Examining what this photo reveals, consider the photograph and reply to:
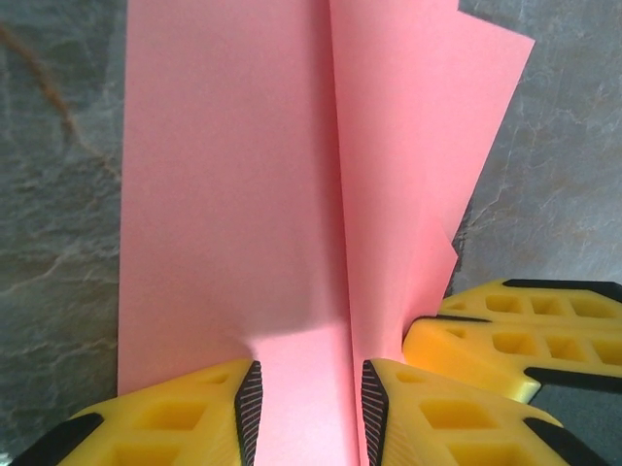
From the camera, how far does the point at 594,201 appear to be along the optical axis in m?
0.194

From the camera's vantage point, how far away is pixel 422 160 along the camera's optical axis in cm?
9.8

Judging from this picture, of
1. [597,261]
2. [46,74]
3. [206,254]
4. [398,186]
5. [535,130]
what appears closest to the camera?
[46,74]

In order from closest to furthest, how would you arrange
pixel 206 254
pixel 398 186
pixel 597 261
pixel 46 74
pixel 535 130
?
pixel 46 74 < pixel 206 254 < pixel 398 186 < pixel 535 130 < pixel 597 261

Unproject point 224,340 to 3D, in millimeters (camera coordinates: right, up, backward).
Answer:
(-18, -23, -84)

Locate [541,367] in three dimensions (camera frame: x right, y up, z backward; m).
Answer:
(0.060, -0.034, -0.097)

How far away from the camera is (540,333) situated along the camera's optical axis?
0.108 m

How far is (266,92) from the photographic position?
0.223 feet

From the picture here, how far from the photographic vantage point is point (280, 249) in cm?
8.4

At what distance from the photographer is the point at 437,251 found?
0.119m

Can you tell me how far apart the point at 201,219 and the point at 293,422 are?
73 millimetres

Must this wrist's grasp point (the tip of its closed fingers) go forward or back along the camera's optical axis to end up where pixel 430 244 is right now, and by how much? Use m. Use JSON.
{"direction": "forward", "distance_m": 0.021}

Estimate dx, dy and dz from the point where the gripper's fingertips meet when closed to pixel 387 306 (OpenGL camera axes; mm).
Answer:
(21, 15, -13)

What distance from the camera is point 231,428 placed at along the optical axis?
0.224 feet

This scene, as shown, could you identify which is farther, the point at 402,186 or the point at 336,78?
the point at 402,186

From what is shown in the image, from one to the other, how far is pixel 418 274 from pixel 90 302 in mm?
87

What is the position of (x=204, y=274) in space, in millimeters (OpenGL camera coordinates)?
(-20, -8, -75)

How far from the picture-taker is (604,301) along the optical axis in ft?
0.385

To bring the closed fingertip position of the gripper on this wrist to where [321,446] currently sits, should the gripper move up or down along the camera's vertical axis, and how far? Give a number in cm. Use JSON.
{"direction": "down", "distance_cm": 3.6}

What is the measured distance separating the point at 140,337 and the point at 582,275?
0.260m

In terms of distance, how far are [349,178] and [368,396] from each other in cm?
5.1

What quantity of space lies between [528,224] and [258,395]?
129 mm

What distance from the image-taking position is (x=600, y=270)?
0.255 meters

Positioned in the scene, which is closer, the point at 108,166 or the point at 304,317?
the point at 108,166

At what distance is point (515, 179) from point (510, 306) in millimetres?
45

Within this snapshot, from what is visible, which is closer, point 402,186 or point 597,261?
point 402,186

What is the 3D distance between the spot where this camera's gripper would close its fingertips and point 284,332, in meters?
0.012
